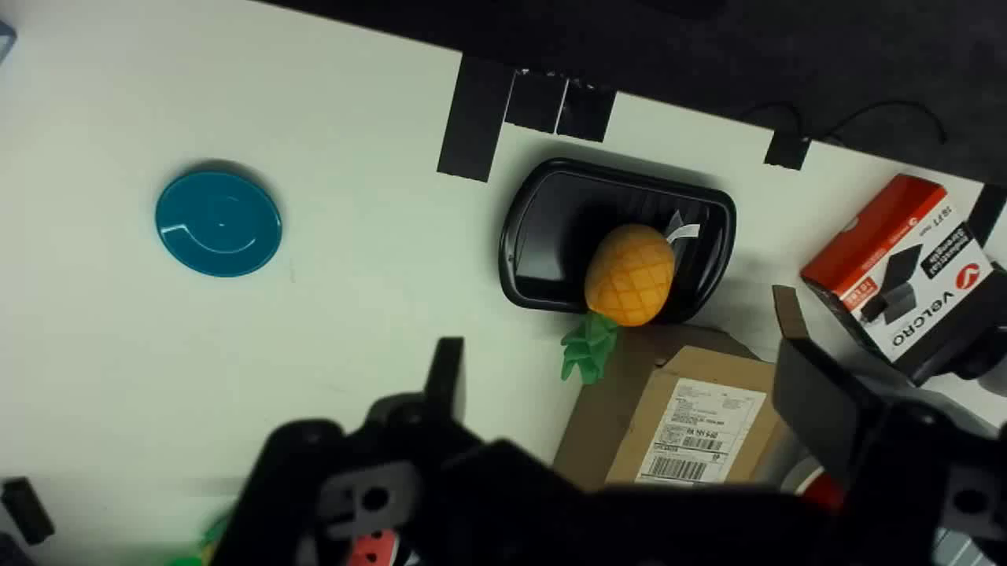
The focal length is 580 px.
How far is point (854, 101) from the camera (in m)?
1.502
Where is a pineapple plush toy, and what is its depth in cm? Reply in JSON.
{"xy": [631, 276], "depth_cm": 53.9}
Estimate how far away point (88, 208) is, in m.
0.478
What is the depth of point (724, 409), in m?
0.587
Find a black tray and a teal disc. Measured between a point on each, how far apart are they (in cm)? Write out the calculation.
Black tray: at (543, 293), depth ~ 59.6 cm
Teal disc: at (219, 224), depth ~ 50.4 cm
Difference across the image ~ 29.5 cm
Depth difference = 59.6 - 50.4 = 9.2 cm
Distance = sqrt(difference across the image**2 + depth difference**2) = sqrt(29.5**2 + 9.2**2) = 30.9 cm
